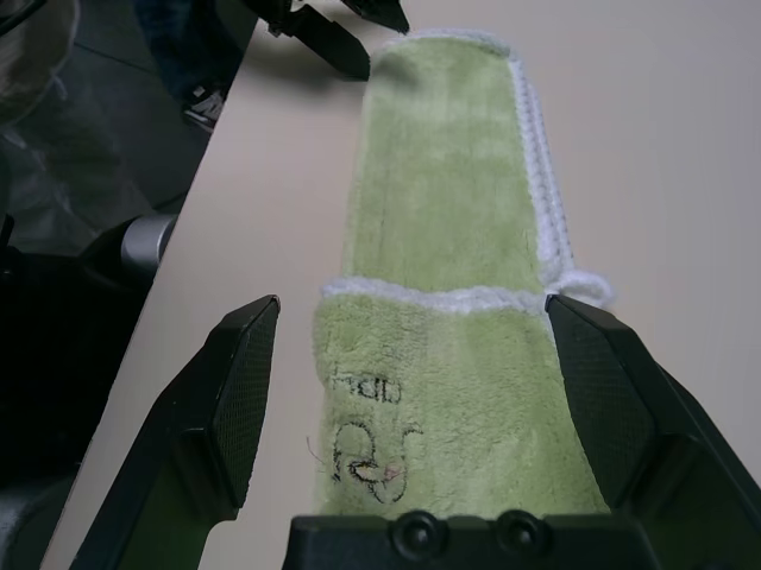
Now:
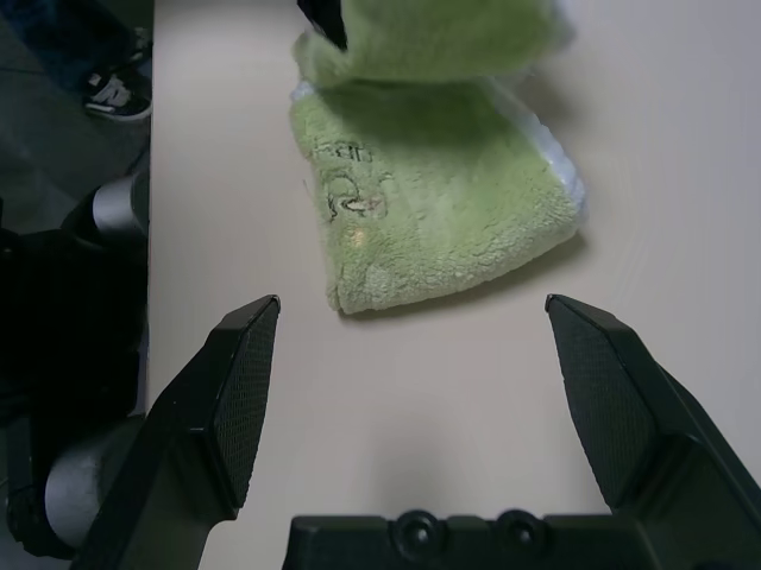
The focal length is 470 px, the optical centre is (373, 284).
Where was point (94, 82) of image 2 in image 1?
[197, 93]
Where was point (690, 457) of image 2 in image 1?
on the gripper
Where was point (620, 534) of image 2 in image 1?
on the gripper
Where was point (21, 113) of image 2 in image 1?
[129, 106]
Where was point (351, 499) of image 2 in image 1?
out of view
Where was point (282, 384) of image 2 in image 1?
hidden
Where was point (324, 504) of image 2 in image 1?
out of view
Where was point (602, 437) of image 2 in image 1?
on the gripper
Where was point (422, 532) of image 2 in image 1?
on the gripper
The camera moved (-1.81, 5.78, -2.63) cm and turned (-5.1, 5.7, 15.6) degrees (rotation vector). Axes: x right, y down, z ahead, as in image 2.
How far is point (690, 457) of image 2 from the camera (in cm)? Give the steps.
Match in image 1: it moves with the camera, so can't triangulate
Estimated depth ≈ 7.3 cm
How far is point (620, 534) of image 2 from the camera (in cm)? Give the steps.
Match in image 1: it moves with the camera, so can't triangulate
Estimated depth ≈ 5.9 cm
